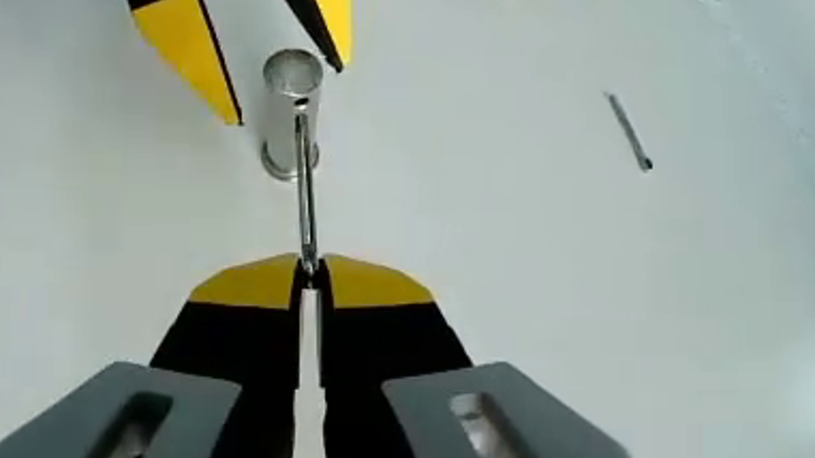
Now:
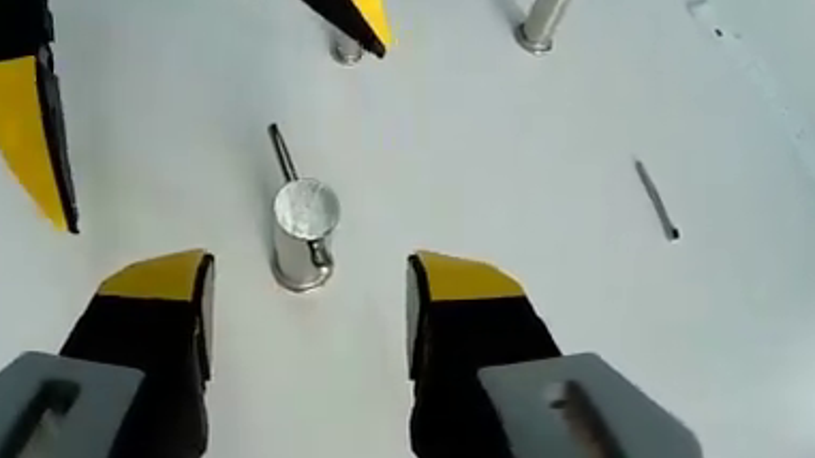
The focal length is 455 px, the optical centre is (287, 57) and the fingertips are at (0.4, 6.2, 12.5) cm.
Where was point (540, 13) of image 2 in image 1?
out of view
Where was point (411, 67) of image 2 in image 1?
[395, 7]
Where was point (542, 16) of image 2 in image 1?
out of view
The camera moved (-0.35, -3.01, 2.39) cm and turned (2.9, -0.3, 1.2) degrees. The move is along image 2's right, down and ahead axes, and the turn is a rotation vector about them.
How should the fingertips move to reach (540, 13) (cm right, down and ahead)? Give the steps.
Match in image 1: out of view, so can't triangulate
Estimated depth ≈ 24.0 cm
Right of the camera ≈ 15.0 cm
Down from the camera ≈ -2.6 cm
Offset = (right, down, depth) − fingertips = (15.0, -2.6, 24.0) − (0.4, 6.2, 12.5) = (14.6, -8.8, 11.5) cm
Is that point where the fingertips would close? no
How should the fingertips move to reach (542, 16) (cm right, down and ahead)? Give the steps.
Match in image 1: out of view, so can't triangulate
Estimated depth ≈ 23.9 cm
Right of the camera ≈ 15.1 cm
Down from the camera ≈ -2.5 cm
Offset = (right, down, depth) − fingertips = (15.1, -2.5, 23.9) − (0.4, 6.2, 12.5) = (14.7, -8.7, 11.4) cm
Is that point where the fingertips would close? no
